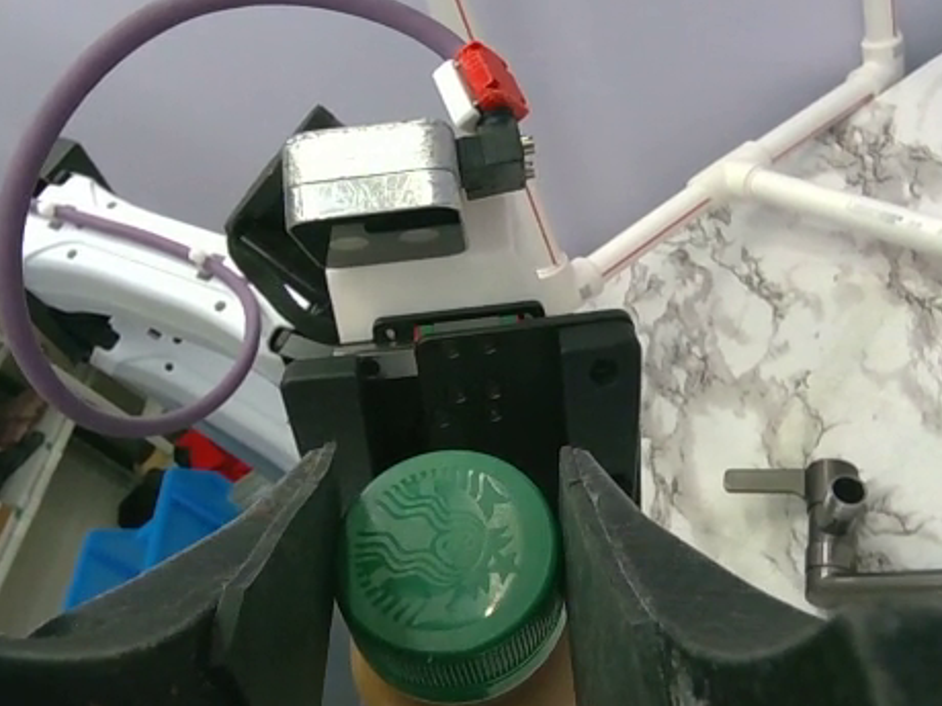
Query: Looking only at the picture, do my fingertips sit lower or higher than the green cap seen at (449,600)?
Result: Higher
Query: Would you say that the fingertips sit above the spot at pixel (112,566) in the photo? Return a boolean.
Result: True
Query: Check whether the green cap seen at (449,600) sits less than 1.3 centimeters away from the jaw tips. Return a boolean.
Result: False
